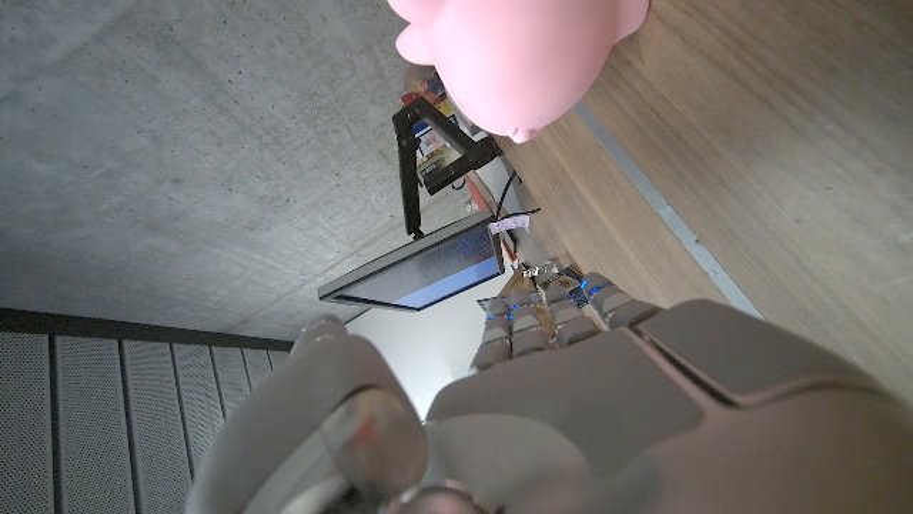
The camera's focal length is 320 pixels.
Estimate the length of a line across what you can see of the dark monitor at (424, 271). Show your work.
Actual size ≈ 35.6 cm
Opposite edges: (355, 303), (498, 239)
Size in pixels = √((498 − 355)² + (303 − 239)²) = 157 px
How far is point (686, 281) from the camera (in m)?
0.273
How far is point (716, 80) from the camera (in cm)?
16.6
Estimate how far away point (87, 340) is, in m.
1.231
